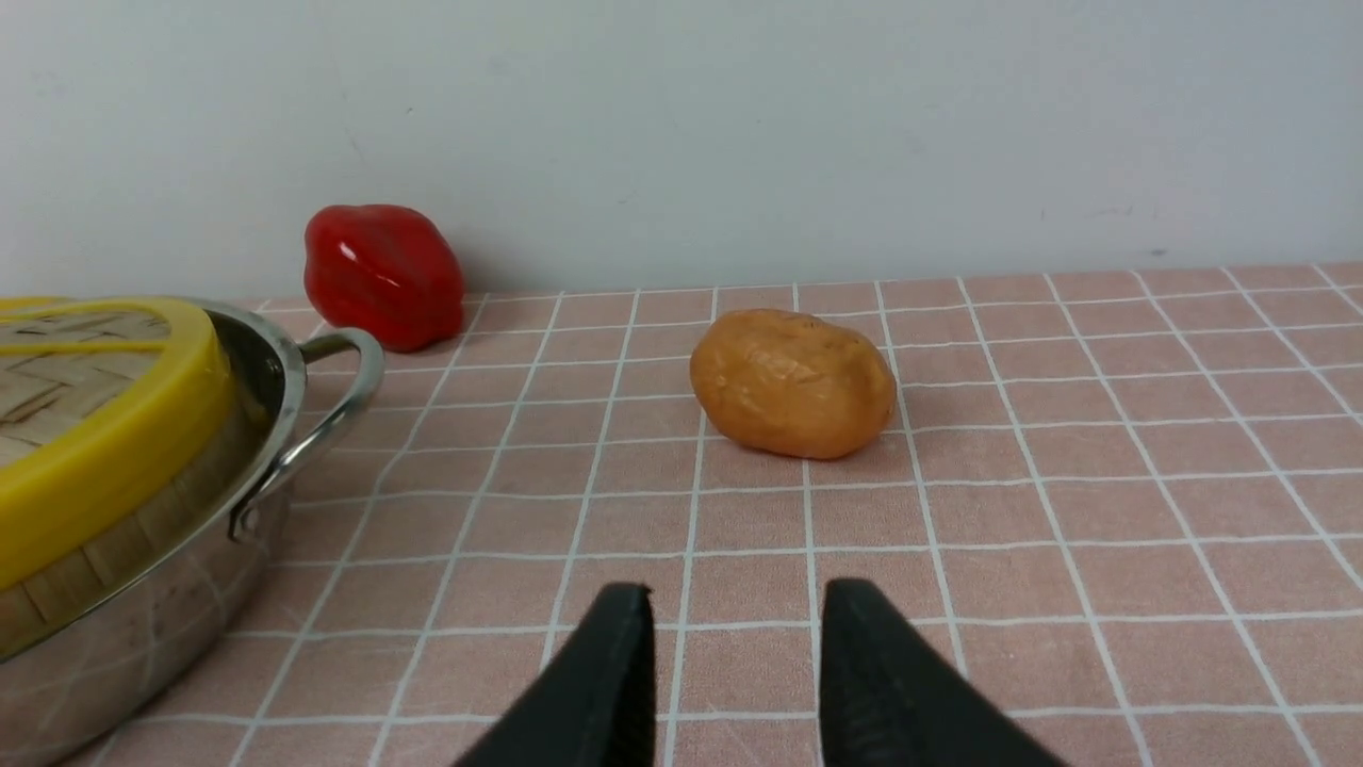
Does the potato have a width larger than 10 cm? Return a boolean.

False

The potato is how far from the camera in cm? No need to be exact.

That's 39 cm.

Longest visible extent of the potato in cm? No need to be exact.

Roughly 9 cm at its longest.

